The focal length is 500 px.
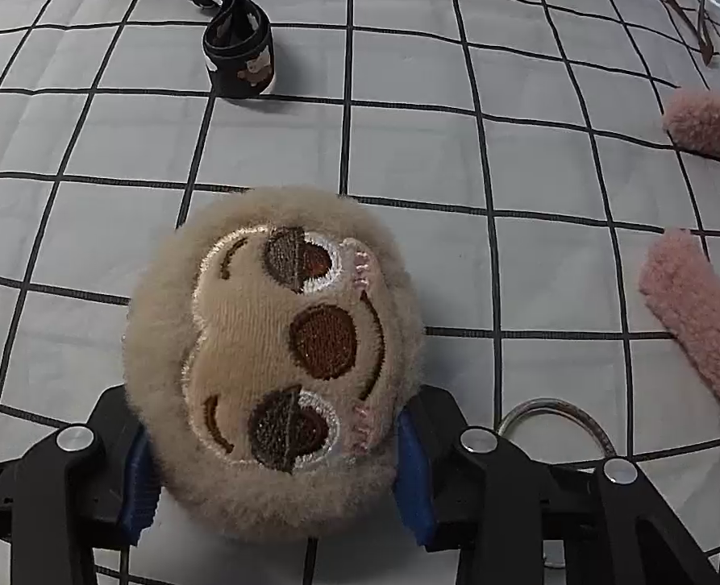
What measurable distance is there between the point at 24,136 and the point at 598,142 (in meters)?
0.214

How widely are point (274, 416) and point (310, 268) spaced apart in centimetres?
2.9

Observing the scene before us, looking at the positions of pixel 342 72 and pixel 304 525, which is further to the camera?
pixel 342 72

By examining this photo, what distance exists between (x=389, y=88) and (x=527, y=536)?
14.7 cm

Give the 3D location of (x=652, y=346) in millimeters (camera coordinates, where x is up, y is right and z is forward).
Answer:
(-21, 97, 144)

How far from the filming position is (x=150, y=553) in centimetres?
10.8

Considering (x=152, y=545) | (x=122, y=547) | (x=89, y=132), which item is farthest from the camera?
(x=89, y=132)

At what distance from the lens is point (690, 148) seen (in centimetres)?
17.3

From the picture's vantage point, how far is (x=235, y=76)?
14.4 centimetres

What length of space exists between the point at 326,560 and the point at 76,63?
19.2 centimetres

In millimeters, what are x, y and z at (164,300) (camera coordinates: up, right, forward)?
(-2, -36, 88)

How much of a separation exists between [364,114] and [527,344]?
0.091 m

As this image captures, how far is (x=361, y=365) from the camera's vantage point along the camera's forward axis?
0.302ft

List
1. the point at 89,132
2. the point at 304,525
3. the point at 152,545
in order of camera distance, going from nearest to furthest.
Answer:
1. the point at 304,525
2. the point at 152,545
3. the point at 89,132

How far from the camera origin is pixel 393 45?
172 mm

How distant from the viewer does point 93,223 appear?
0.135 meters

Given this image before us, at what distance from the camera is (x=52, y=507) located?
5.9 cm

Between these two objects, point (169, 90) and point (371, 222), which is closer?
point (371, 222)

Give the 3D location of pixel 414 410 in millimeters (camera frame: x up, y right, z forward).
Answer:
(-24, 11, 97)

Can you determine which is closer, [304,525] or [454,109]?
[304,525]

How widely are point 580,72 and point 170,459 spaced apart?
0.202m

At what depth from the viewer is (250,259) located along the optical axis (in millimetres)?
92

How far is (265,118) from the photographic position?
0.155m
